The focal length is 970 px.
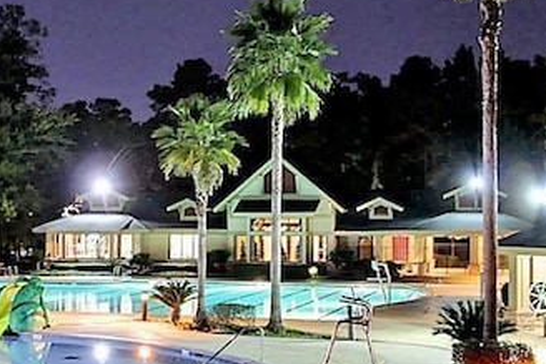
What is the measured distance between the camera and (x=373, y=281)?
40855mm

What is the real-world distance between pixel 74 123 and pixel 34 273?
15.0 metres

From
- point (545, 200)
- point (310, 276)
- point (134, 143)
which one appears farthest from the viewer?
point (134, 143)

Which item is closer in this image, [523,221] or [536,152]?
[523,221]

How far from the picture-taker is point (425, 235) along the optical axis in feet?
152

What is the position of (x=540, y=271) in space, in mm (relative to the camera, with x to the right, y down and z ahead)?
(6647, 2255, 24968)

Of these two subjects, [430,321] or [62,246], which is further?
[62,246]

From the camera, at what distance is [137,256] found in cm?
4605

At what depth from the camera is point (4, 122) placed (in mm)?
50604

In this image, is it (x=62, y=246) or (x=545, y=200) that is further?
(x=62, y=246)

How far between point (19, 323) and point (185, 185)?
36.0 m

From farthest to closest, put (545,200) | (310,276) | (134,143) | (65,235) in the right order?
(134,143) → (65,235) → (310,276) → (545,200)

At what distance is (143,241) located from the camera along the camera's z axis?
50456 millimetres

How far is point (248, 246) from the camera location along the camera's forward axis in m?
48.0

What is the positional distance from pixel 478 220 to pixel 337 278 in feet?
23.5

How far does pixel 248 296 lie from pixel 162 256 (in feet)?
51.6

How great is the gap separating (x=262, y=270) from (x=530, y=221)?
1233cm

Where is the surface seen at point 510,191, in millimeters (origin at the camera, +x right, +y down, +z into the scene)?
(11927, 519, 50413)

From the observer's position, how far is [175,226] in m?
49.1

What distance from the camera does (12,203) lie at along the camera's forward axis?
49.4m

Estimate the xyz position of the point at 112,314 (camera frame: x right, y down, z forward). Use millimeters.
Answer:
(-4664, 3876, 27927)

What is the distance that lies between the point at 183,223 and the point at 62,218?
21.8 ft

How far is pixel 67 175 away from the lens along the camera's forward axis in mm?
56125
